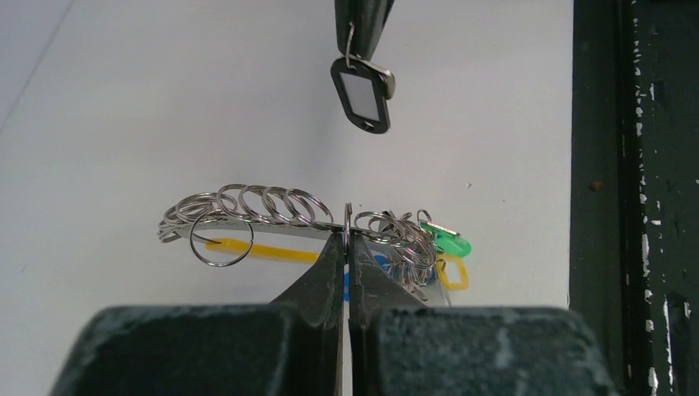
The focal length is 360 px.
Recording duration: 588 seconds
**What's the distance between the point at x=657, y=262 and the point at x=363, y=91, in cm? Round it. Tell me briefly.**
They're about 22 cm apart.

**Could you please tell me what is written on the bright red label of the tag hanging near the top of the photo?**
The label on that hanging tag is actually pale and looks blank, not bright red.

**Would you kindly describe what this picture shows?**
A dark gripper reaches towards a cluster of metal rings and colourful plastic tags on a pale surface, with another tag hanging above.

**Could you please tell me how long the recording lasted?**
588 seconds

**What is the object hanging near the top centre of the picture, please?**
A black key tag

